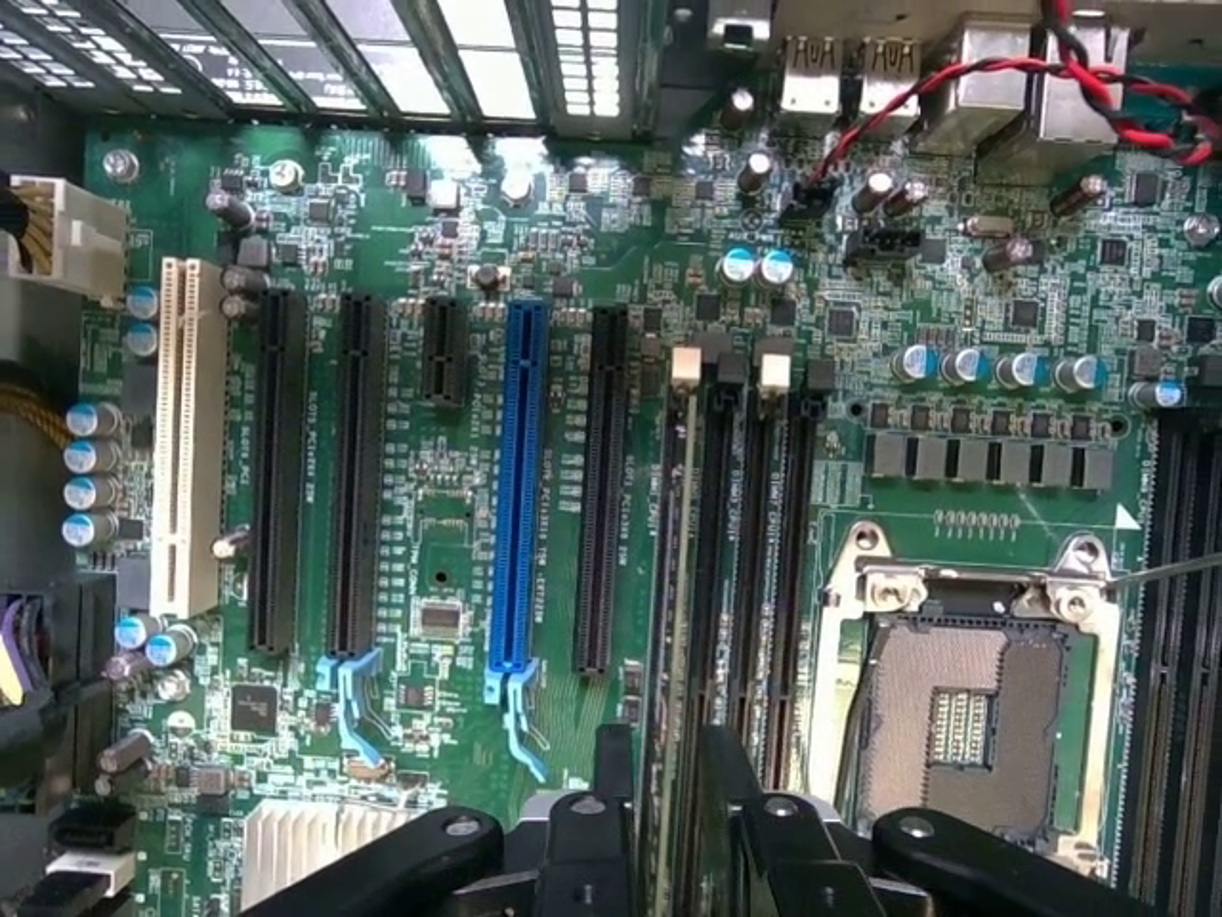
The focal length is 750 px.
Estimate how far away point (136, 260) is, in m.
0.19
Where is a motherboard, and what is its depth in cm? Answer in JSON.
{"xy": [520, 440], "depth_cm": 18.3}
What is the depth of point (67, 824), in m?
0.19
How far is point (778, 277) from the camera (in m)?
0.18
